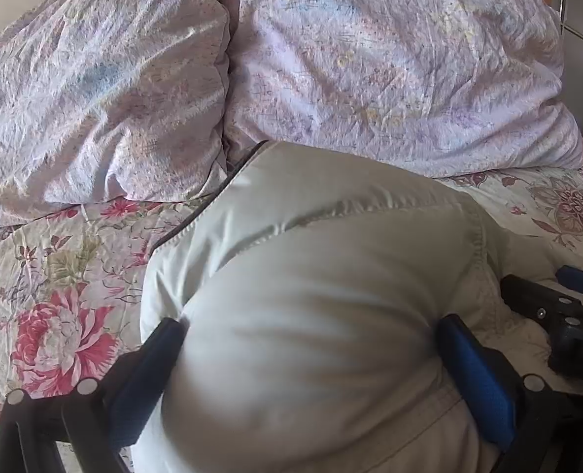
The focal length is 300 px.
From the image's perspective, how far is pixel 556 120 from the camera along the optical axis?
0.295 m

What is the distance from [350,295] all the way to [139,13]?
34.9cm

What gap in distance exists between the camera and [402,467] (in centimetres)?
6.6

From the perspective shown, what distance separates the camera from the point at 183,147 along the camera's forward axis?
11.27 inches

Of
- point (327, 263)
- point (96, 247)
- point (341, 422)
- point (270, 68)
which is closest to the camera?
point (341, 422)

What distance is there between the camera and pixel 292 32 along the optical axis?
273mm

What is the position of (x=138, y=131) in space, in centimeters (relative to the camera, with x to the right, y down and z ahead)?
(-15.7, -10.5, 26.6)

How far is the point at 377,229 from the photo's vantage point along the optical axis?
0.354 ft

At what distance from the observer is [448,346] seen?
9.3 centimetres

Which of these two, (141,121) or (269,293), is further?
(141,121)

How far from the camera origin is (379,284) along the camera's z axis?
0.318 feet

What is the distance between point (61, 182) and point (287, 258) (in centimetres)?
33.6

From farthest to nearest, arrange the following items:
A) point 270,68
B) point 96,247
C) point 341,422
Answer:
point 270,68 > point 96,247 > point 341,422

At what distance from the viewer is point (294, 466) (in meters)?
0.071

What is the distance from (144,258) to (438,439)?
25.0 centimetres

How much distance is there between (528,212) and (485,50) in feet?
0.654

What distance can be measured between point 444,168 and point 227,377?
31.9cm

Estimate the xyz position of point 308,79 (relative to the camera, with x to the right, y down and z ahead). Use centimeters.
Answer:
(1.6, -16.2, 28.2)

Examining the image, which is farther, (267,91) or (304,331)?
(267,91)

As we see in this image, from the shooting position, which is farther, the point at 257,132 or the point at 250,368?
the point at 257,132

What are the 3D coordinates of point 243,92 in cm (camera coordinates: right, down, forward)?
(-5.6, -16.1, 30.9)

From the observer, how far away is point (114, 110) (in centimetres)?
25.4

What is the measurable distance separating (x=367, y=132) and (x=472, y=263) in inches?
8.88
